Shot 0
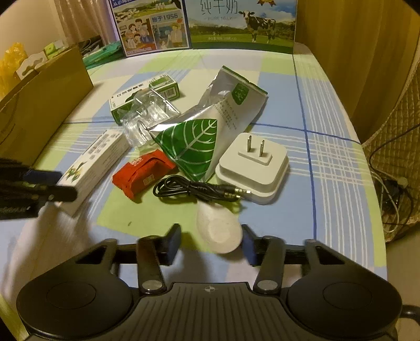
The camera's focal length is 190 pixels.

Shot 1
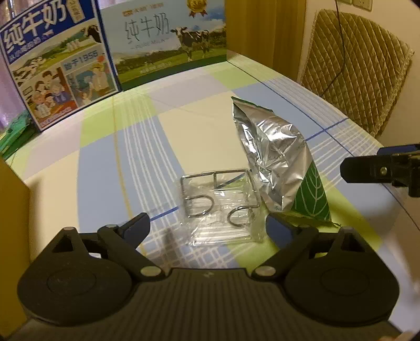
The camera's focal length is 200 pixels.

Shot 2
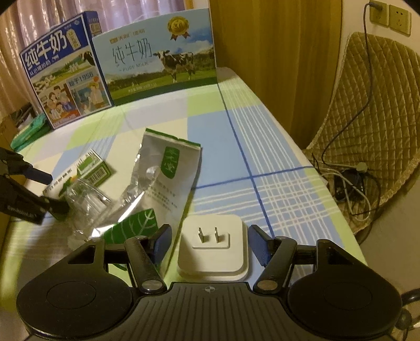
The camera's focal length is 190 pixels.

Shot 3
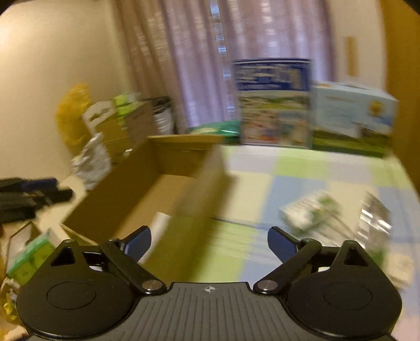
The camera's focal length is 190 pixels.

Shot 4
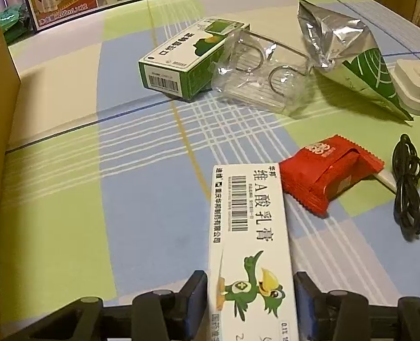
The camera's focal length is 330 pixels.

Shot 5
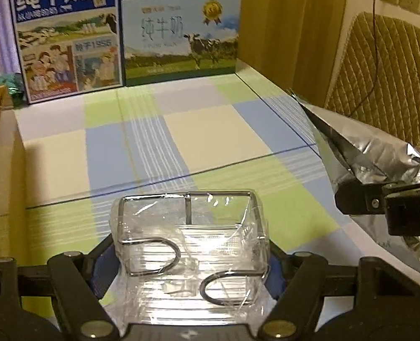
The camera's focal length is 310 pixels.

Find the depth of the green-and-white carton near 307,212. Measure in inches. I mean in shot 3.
13.2
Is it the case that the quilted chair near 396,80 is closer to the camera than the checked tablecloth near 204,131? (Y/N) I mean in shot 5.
N
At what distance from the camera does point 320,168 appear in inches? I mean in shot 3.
18.7
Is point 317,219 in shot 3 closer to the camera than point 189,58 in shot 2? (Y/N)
Y
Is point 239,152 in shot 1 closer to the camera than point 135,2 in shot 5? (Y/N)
Y
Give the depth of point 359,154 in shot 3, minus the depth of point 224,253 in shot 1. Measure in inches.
12.3
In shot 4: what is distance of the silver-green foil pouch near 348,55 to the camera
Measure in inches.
9.8
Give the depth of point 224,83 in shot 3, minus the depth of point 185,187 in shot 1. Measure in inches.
48.1
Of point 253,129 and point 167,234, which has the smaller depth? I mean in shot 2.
point 167,234
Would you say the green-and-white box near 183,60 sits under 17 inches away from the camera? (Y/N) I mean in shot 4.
Y
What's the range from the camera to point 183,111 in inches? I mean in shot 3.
65.5
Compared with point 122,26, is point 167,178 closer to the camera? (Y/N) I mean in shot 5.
Y
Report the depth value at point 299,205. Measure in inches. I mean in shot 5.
16.4
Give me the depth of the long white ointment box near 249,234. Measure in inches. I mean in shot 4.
6.3
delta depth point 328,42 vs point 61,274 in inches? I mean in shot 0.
14.8
